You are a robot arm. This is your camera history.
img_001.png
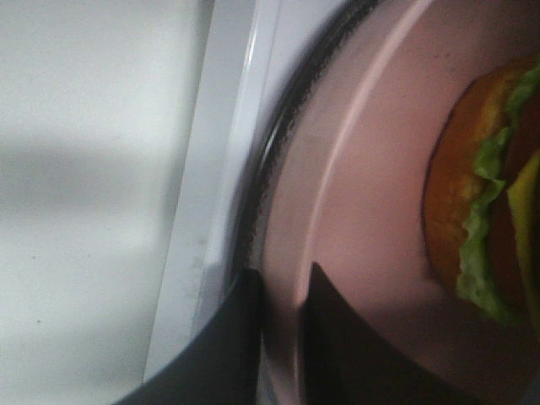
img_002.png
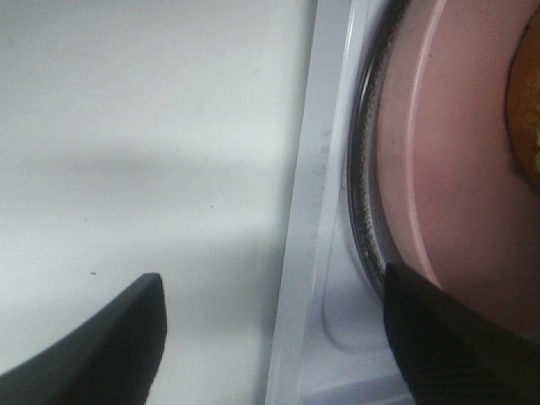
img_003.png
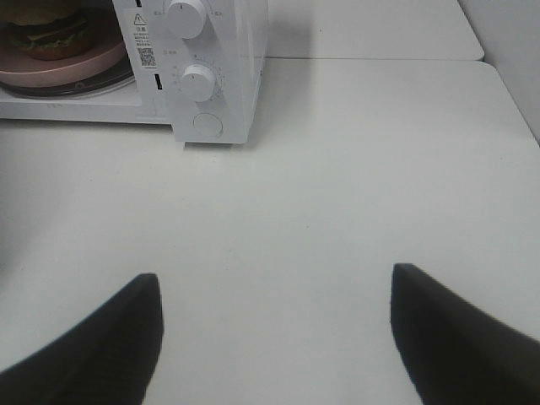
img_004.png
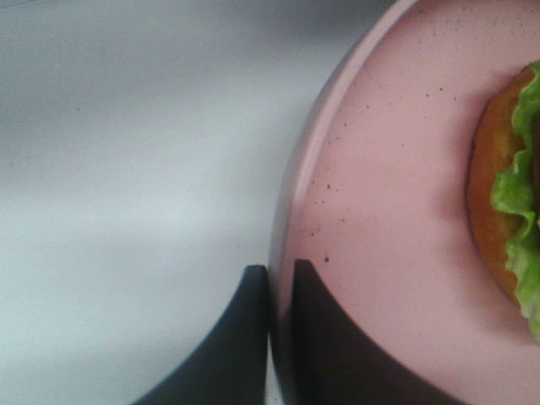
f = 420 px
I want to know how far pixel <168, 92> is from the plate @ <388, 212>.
13.3 centimeters

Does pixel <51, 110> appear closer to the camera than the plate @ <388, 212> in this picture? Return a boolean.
false

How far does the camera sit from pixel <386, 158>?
14.0 centimeters

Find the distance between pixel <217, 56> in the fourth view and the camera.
22.8 centimeters

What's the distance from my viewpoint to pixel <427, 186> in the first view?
16.3 centimeters

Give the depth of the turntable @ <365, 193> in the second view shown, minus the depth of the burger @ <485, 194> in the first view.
4.4 centimeters

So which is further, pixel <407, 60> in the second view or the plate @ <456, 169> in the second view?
the plate @ <456, 169> in the second view

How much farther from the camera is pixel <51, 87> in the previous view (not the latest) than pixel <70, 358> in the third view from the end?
47.7 centimeters

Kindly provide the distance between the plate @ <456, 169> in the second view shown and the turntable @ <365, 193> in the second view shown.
5.3 centimeters

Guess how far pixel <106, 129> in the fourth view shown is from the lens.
20.7 centimeters

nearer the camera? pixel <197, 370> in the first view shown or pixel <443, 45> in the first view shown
pixel <197, 370> in the first view shown

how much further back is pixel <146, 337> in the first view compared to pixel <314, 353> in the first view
9.4 centimeters

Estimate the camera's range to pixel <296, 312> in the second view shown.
21.2 centimeters

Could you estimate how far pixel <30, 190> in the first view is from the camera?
14.4 centimeters

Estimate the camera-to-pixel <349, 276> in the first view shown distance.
14.9 centimeters

